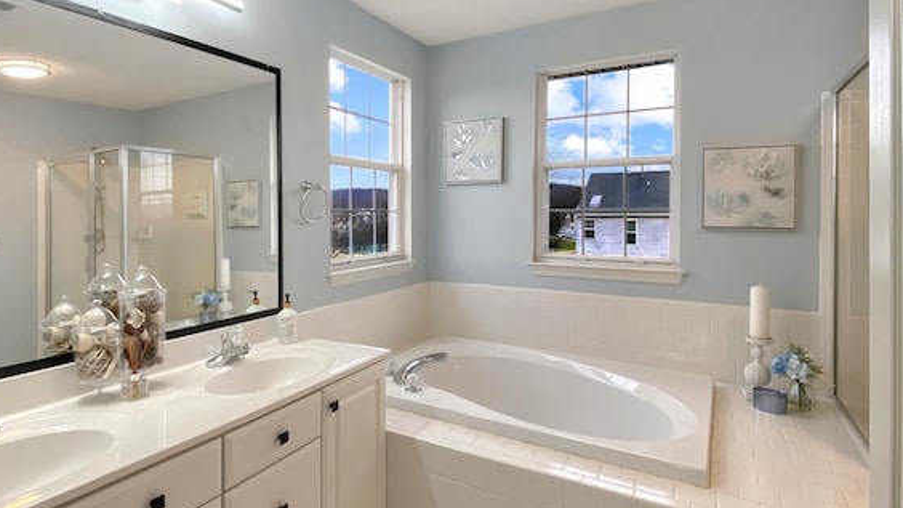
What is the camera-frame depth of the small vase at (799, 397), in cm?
215.8
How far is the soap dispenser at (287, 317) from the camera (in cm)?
207.0
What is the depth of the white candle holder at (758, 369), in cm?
227.2
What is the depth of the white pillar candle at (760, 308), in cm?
228.3
